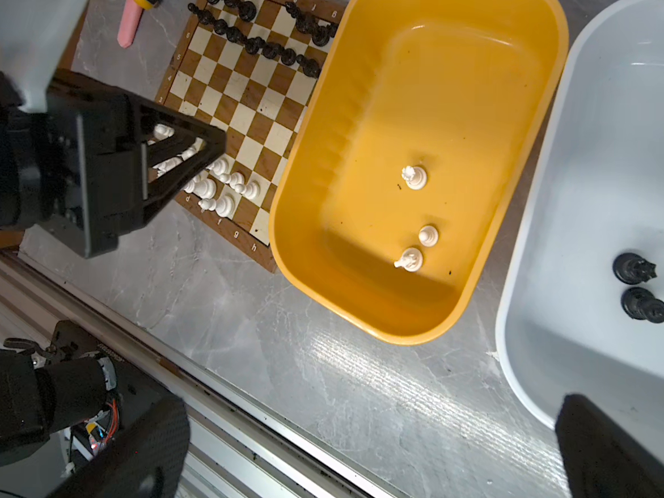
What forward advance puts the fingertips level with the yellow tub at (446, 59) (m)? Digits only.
0.28

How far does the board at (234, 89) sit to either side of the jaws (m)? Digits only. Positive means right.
-0.14

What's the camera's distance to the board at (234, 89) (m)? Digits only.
0.40

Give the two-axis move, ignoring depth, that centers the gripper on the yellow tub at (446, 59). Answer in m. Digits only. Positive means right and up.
(0.07, 0.04)

